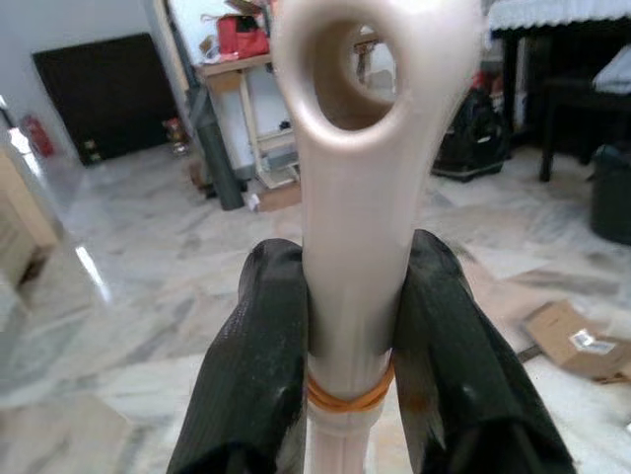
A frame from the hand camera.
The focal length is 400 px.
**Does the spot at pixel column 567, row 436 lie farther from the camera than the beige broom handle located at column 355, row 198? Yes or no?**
Yes

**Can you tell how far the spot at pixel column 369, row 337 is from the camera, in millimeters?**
It's roughly 83 millimeters from the lens.

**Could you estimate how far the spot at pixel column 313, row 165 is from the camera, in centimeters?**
6 centimeters.

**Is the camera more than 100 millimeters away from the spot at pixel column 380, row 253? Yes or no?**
No

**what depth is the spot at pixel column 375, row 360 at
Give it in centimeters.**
Maybe 9 centimeters.

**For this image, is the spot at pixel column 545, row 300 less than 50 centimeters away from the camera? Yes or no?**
No

